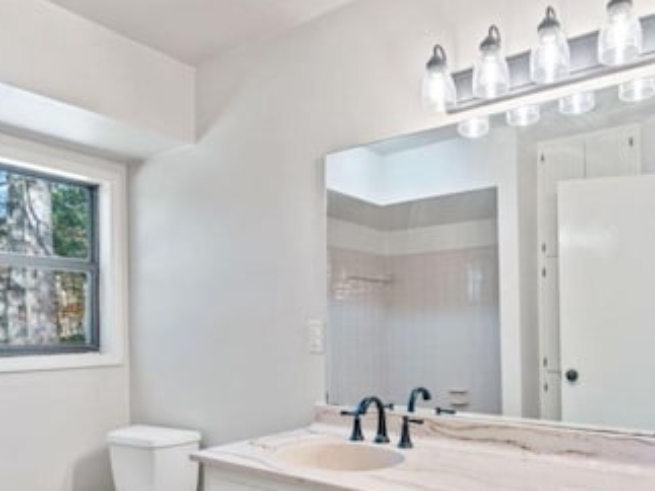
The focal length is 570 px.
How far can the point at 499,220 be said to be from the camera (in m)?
1.86

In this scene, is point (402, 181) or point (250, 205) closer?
point (402, 181)

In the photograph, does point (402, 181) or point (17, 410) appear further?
point (17, 410)

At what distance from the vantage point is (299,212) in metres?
2.41

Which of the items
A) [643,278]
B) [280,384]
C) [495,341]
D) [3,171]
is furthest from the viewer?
[3,171]

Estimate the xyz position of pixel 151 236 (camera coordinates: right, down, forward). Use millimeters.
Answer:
(-851, -25, 3053)

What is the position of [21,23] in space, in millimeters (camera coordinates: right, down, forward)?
(-1063, -772, 2372)

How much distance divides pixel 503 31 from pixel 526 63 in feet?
0.49

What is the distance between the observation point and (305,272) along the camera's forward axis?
7.74 ft

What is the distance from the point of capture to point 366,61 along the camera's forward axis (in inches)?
88.1

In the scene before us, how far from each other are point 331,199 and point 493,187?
688 millimetres

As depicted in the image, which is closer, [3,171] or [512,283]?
[512,283]

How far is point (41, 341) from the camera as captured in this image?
294 cm

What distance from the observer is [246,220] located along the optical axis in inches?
103

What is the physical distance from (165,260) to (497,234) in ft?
5.73

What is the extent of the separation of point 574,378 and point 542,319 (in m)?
0.21

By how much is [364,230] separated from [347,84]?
56cm

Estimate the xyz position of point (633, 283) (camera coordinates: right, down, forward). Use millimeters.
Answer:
(909, 107, 1555)

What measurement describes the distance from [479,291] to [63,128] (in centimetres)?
193

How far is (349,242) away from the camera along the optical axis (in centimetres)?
230

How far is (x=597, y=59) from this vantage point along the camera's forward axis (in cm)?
160

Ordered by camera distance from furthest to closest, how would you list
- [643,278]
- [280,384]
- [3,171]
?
[3,171] → [280,384] → [643,278]

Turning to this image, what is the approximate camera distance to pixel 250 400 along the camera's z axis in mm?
2489
